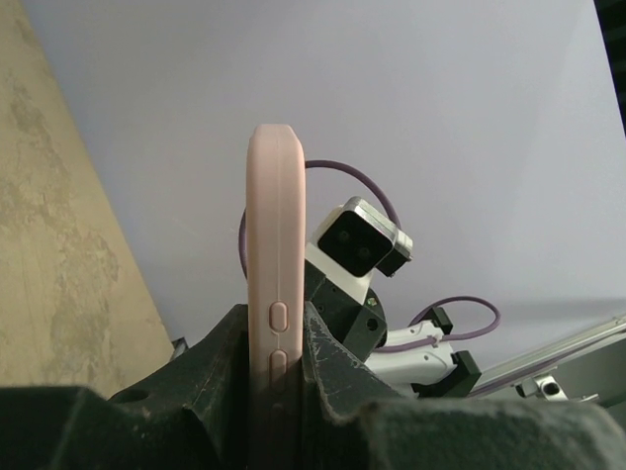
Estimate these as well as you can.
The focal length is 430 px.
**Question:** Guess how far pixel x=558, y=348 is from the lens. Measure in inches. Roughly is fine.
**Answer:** ~33 inches

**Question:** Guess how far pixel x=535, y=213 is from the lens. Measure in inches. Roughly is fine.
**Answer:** ~32 inches

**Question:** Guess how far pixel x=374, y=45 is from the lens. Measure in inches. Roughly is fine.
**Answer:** ~29 inches

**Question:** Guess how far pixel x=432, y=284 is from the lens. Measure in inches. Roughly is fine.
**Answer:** ~32 inches

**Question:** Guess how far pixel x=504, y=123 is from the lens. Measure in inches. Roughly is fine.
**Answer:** ~31 inches

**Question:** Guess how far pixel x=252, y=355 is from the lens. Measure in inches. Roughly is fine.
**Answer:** ~4 inches

